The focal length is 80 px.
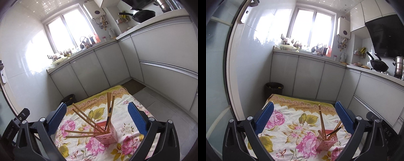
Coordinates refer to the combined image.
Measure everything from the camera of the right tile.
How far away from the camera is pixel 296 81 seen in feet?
3.834

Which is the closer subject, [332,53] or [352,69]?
[352,69]

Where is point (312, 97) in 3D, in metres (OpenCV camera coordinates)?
(0.131, 0.283, 1.278)

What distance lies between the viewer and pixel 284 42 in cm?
149.9

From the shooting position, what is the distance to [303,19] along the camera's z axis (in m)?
1.471

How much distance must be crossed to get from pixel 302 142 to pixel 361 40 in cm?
208.3

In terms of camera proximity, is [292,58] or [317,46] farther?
[317,46]

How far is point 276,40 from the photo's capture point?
1.038m

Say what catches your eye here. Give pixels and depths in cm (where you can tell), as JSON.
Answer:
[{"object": "pink perforated holder", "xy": [326, 142], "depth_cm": 23.1}, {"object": "floral cloth", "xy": [292, 124], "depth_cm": 41.5}, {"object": "tiled wall", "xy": [253, 62], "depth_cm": 56.4}, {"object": "wok", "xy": [378, 64]}, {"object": "dark waste bin", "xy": [274, 88]}]

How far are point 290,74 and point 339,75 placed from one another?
0.806 metres

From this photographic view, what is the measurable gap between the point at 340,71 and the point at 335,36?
3.124 feet

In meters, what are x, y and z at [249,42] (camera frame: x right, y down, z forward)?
(-0.433, -0.298, 0.417)

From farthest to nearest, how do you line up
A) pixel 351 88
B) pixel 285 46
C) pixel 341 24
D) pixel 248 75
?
pixel 341 24 → pixel 285 46 → pixel 351 88 → pixel 248 75

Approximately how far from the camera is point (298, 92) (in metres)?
1.226

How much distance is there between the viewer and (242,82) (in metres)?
0.452

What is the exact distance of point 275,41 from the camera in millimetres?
972

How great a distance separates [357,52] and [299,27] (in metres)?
1.449

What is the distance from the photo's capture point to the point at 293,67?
110.6cm
